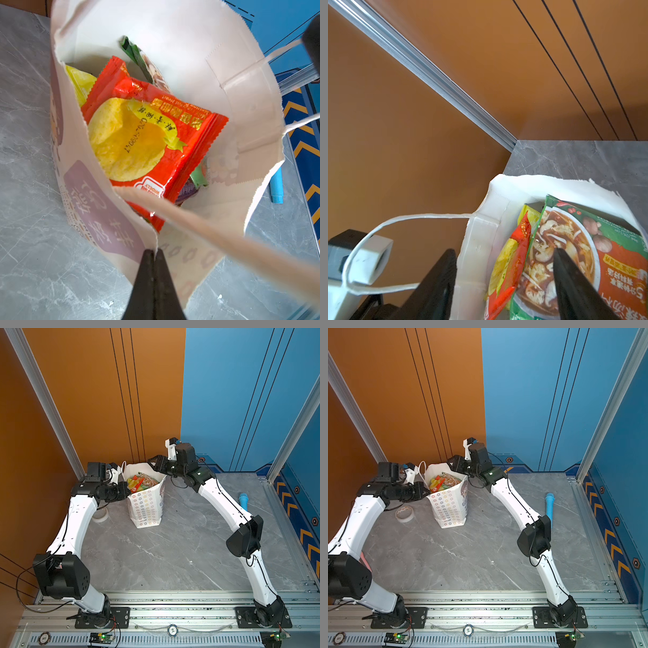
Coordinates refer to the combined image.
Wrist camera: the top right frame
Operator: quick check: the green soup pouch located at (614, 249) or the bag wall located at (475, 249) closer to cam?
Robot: the green soup pouch
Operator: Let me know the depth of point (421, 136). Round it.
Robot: 55 cm
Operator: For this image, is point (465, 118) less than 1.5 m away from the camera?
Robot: yes
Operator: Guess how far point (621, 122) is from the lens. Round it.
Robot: 35 cm
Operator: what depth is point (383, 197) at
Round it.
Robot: 51 cm
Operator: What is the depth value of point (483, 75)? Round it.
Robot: 44 cm
